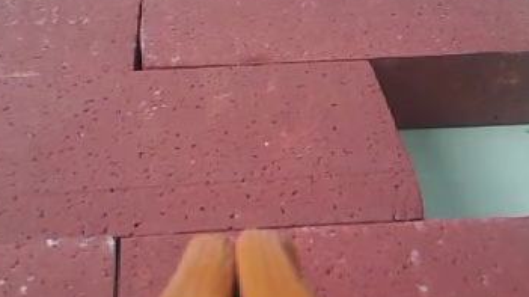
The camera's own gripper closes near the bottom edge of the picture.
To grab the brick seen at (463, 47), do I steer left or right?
right
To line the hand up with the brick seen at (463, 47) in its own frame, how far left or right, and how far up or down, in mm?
123mm right, then 47mm down
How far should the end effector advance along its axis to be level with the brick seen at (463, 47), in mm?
282mm
